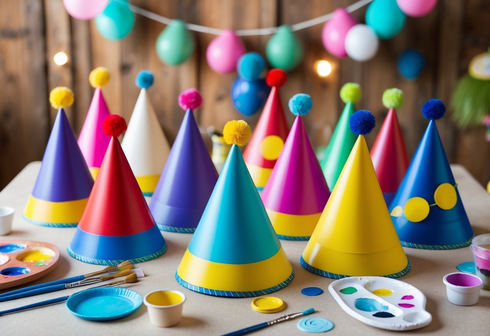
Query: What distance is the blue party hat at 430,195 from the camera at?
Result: around 107.9 cm
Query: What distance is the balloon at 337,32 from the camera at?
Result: around 177.4 cm
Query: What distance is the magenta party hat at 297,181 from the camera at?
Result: around 110.4 cm
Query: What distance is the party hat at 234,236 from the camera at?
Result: around 93.8 cm
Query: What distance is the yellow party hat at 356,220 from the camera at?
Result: around 98.4 cm
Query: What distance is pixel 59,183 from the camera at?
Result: around 113.3 cm
